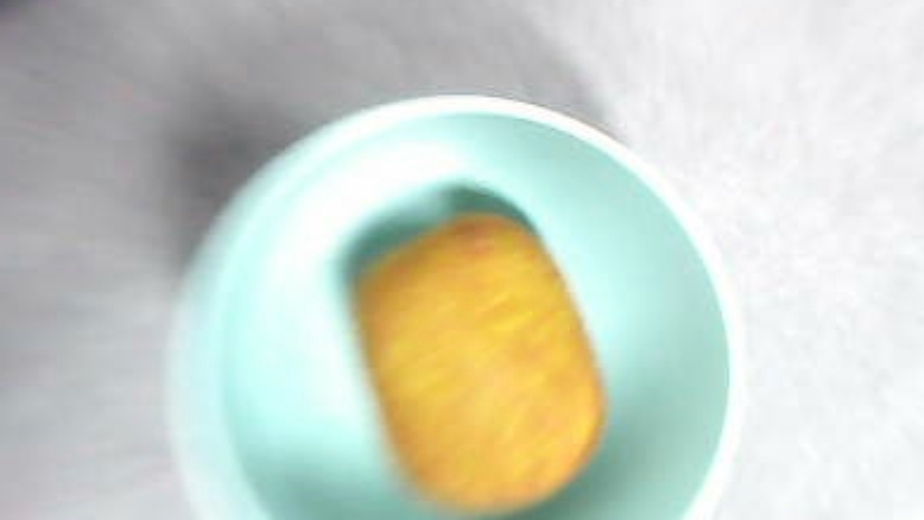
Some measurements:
in the image, relative to the teal bowl seen at (298, 487), is the fruit seen at (476, 347) left or right?
=> Right.
In the robot's view, is the fruit seen at (476, 347) narrower than 4 centimetres? Yes or no?
=> No.
In the image, should the teal bowl seen at (298, 487) move up or down to reach the fruit seen at (476, 347)?
=> Up.
